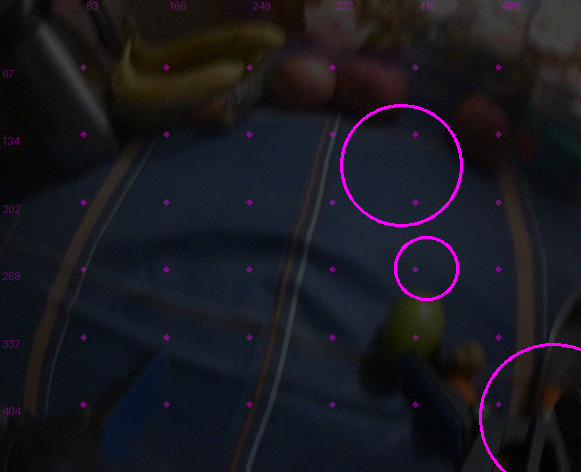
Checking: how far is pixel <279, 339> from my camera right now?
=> Roughly 17.5 cm.
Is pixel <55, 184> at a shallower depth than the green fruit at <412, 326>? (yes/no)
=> No.
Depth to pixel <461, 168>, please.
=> Roughly 24.7 cm.
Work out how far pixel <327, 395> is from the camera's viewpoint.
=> Roughly 15.4 cm.
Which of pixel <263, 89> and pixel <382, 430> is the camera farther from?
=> Pixel <263, 89>.
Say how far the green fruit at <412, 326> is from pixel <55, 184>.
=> Roughly 45.5 cm.
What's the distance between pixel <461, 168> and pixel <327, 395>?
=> Roughly 25.9 cm.
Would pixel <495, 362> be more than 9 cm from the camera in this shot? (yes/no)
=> Yes.
